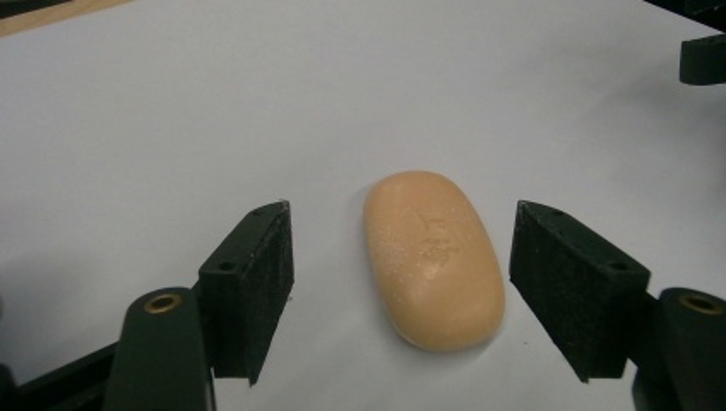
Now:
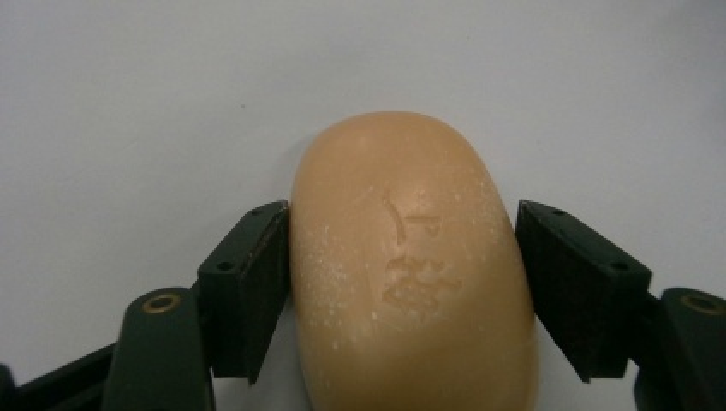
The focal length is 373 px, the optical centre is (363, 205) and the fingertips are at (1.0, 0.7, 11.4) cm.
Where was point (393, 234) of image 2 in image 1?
[423, 228]
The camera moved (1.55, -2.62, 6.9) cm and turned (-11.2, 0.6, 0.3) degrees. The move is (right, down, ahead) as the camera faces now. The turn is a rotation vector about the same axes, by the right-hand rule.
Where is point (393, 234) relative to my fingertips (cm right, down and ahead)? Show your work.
Same point in image 1: (423, 228)
Lens distortion: small
With the camera's turn undone = (423, 228) rotated by (11.2, -0.6, -0.3) degrees = (419, 154)
Disparity in y = 154 - 234 = -80 px
Pixels from centre = 154 - 205 = -51 px
Depth = (focal length * move down - pixels from centre * move ahead) / disparity = (373 * (-2.62) - (-51) * 6.9) / (-80) = (-977.26 - (-351.9)) / (-80) = -625.36 / (-80) = 7.8 cm
Right of the camera = (x - centre x) * depth / focal length = (393 - 363) * 7.8 / 373 = 0.6 cm
Down from the camera = (y - centre y) * depth / focal length = (234 - 205) * 7.8 / 373 = 0.6 cm
Offset = (right, down, depth) - fingertips = (0.6, 0.6, 7.8) - (1.0, 0.7, 11.4) = (-0.4, -0.1, -3.6) cm
Between the fingers? maybe
